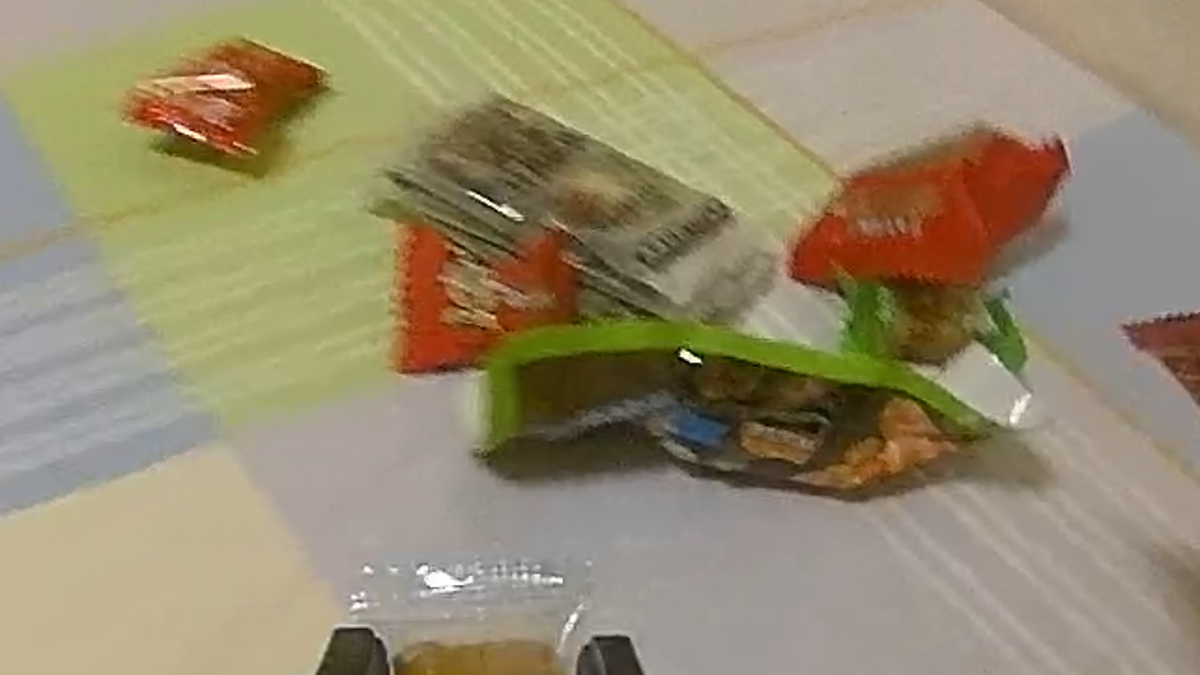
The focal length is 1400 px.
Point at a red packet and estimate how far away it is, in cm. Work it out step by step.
Position in the image: (457, 301)
Endpoints: (399, 298), (574, 306)
Span in pixels = sqrt((574 - 399)**2 + (306 - 298)**2) = 175 px
True span ~ 3.6 cm
Distance = focal length * true span / span in pixels = 1400 * 3.6 / 175 = 28.8 cm
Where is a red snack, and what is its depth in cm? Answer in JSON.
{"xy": [956, 201], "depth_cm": 29.3}
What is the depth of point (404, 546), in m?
0.258
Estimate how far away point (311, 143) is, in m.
0.348
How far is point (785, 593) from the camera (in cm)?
25.5
